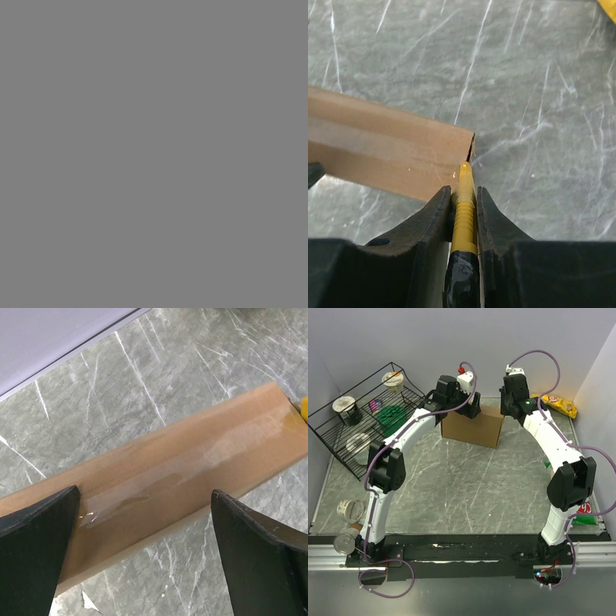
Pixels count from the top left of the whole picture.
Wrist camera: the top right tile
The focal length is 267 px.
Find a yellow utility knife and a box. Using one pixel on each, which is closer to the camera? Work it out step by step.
Yellow utility knife: pixel (464, 203), depth ≈ 12.6 cm
Box: pixel (353, 145), depth ≈ 19.6 cm
Comparison: 12.6 < 19.6
Closer: yellow utility knife
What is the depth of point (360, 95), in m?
0.384
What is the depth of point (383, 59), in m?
0.389
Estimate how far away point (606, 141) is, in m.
0.392
